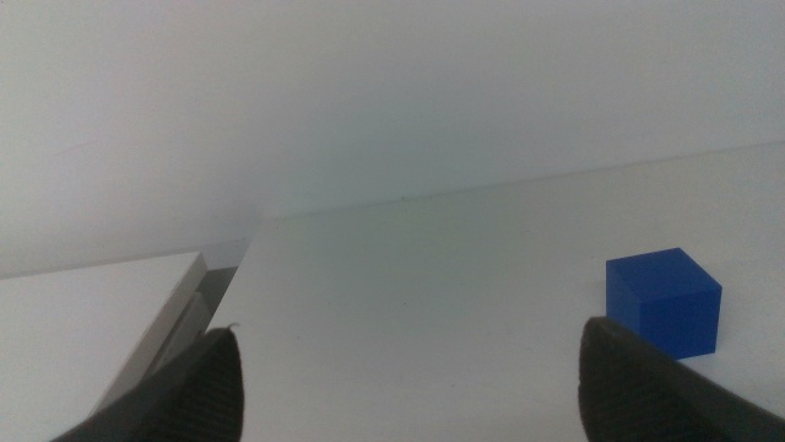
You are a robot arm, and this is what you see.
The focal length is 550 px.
**Question:** From fingertips to the blue cube, what's the distance?
**Answer:** ~0.268 meters

